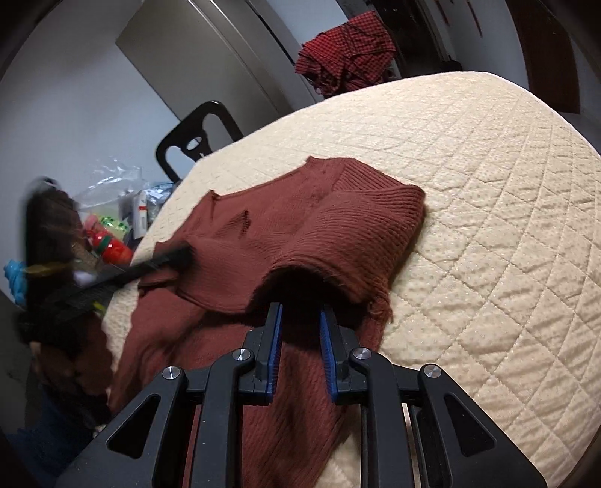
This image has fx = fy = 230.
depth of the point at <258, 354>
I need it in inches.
Close to 3.2 in.

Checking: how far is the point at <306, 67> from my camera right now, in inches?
The point at <306, 67> sits about 30.4 in away.

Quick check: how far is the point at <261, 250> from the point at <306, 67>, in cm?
Close to 99.4 cm.

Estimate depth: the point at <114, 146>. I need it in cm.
It's about 75.1 cm away.

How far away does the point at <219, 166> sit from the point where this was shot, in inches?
20.2 in, roughly.

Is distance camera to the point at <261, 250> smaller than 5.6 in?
no

